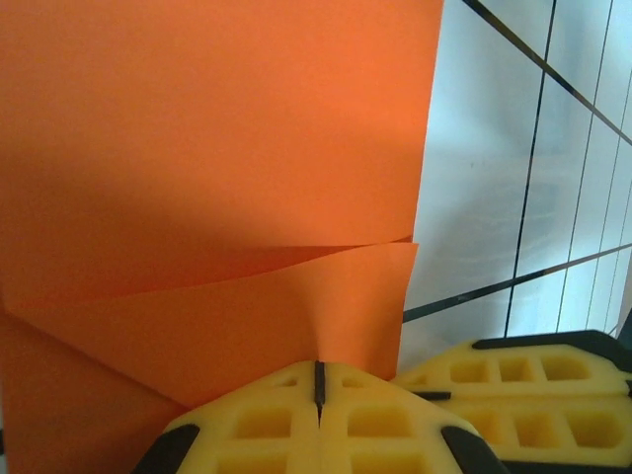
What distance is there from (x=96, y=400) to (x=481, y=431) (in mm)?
87

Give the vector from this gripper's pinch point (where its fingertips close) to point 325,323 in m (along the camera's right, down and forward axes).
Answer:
(0.001, -0.014, 0.001)

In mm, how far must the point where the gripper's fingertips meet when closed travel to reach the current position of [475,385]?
44

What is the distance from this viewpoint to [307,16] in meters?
0.079

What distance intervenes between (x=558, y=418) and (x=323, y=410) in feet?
0.196

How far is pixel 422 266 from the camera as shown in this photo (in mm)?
126

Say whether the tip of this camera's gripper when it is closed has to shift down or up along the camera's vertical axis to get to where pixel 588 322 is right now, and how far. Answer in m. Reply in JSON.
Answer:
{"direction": "down", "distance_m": 0.038}

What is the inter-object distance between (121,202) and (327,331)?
57mm

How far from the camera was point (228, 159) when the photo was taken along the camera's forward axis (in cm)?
7.1

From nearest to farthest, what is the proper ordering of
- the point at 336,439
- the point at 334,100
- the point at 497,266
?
1. the point at 336,439
2. the point at 334,100
3. the point at 497,266

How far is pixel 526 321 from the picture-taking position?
214 mm

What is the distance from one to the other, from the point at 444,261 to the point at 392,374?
4.3 centimetres

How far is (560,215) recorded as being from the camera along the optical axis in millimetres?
228

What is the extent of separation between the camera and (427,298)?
0.429ft

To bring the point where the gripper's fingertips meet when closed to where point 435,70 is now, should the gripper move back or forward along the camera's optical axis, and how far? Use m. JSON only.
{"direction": "forward", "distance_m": 0.020}

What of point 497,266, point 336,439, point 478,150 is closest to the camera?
point 336,439

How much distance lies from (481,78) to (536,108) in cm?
6.0

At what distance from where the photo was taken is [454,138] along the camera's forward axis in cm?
12.8

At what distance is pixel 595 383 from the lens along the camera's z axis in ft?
0.314

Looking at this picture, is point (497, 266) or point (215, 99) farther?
point (497, 266)

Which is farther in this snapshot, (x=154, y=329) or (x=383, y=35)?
(x=383, y=35)

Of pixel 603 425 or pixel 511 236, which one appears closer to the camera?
pixel 603 425

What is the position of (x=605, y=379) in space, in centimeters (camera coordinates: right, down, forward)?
(7.3, 3.5, 9.6)

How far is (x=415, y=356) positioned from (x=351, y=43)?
9.8 centimetres

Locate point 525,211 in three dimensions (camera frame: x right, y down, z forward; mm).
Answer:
(101, -13, 185)

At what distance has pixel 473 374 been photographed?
11.7 centimetres

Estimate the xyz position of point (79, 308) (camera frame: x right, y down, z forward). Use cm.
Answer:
(-3.4, 1.0, 5.7)
